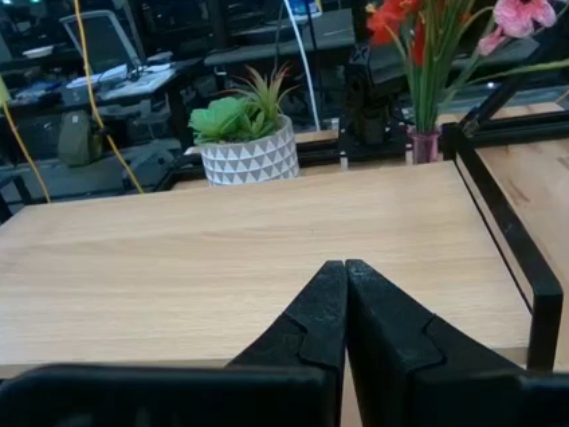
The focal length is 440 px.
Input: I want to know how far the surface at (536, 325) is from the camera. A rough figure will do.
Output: Roughly 18 cm.
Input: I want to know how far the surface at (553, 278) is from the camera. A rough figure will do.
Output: Roughly 18 cm.
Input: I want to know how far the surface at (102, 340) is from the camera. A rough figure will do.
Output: Roughly 24 cm.
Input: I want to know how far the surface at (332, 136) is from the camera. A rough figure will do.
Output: Roughly 83 cm.
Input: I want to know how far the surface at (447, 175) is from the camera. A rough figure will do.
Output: Roughly 34 cm.
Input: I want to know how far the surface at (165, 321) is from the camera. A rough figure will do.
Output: Roughly 25 cm.
